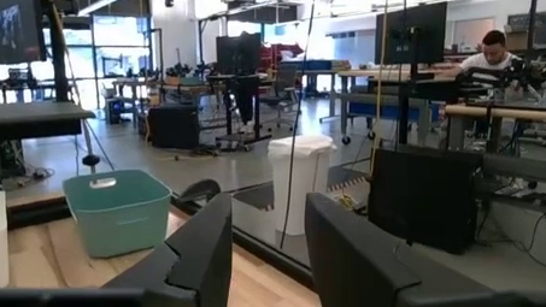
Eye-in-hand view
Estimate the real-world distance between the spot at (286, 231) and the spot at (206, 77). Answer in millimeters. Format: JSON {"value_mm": 2605}
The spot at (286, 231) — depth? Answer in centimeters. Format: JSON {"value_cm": 271}
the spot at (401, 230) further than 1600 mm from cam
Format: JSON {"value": true}
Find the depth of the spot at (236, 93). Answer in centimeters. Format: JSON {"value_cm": 473}
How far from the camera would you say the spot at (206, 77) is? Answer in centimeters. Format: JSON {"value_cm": 467}
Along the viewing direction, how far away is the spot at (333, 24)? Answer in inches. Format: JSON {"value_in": 213}
